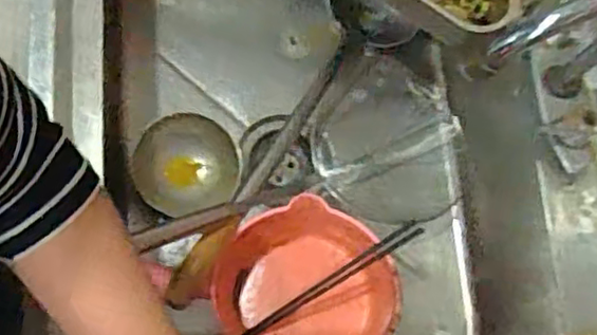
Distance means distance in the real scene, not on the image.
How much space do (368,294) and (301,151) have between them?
19.0 centimetres

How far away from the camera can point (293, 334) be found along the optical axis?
0.772m

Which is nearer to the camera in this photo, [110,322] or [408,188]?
[110,322]

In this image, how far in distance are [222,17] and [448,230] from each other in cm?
36.9

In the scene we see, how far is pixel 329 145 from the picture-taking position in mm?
846

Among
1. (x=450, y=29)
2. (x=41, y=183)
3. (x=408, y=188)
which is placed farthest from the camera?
(x=408, y=188)

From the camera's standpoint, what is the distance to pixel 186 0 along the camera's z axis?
2.765 ft

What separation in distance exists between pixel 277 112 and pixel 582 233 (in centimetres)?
35.1

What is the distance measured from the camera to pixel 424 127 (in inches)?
33.26

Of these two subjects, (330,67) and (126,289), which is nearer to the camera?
(126,289)

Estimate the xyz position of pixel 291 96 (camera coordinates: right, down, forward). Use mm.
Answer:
(-11, -86, 853)

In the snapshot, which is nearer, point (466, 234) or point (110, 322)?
point (110, 322)

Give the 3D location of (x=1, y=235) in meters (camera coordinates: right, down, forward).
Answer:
(-0.173, 0.040, 0.383)

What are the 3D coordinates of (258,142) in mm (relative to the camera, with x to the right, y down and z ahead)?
(-50, -30, 834)

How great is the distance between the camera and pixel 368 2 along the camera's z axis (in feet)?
2.818

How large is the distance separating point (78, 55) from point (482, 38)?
0.392 metres

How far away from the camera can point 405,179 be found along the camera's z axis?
816 mm

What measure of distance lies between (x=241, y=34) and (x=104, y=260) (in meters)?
0.502

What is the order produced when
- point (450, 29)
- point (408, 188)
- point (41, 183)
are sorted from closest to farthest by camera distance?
point (41, 183) < point (450, 29) < point (408, 188)

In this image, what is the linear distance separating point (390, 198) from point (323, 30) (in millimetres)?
223

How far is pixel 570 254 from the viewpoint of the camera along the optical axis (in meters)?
0.688

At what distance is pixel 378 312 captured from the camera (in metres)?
0.769

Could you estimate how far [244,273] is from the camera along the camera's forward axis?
31.02 inches
